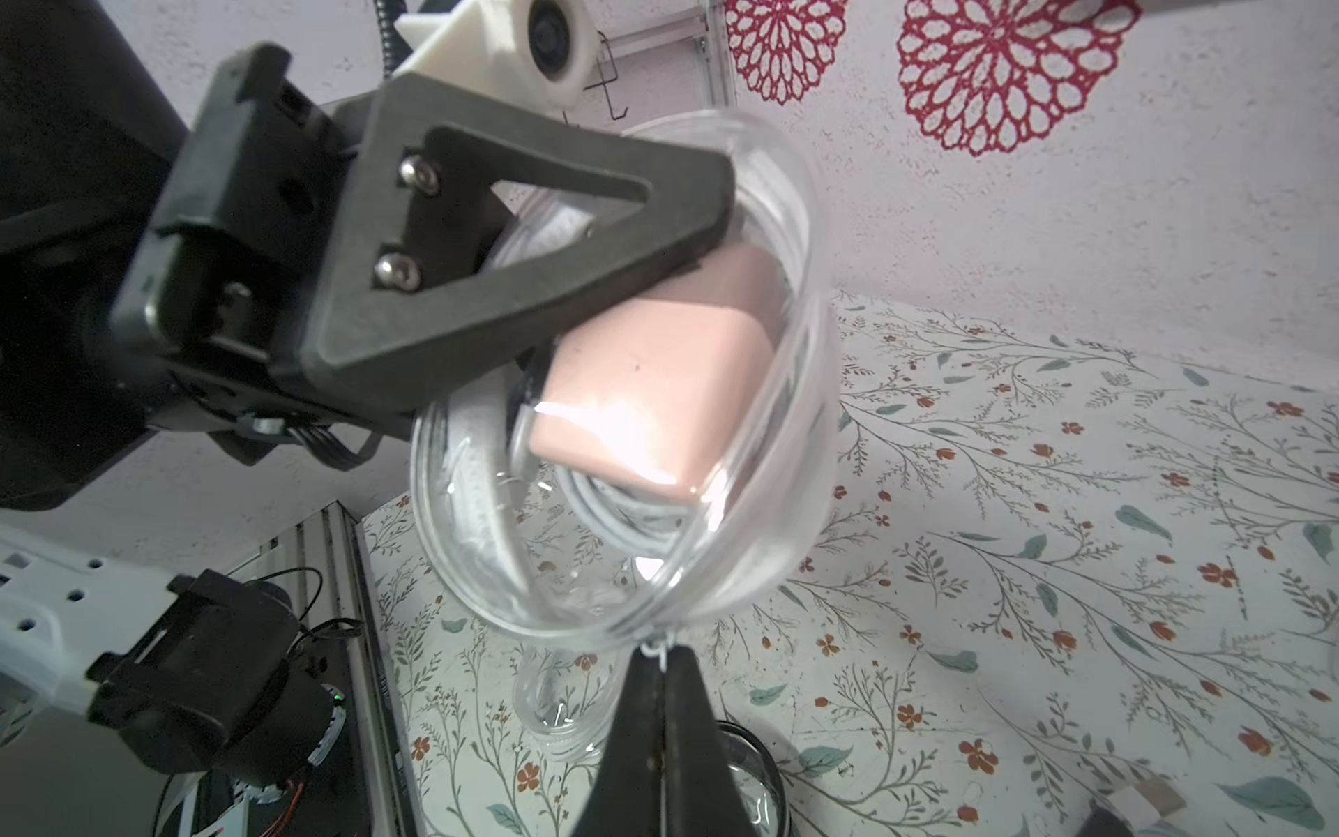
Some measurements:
The breadth of the pink charger at 657,370 is about 3.7 cm.
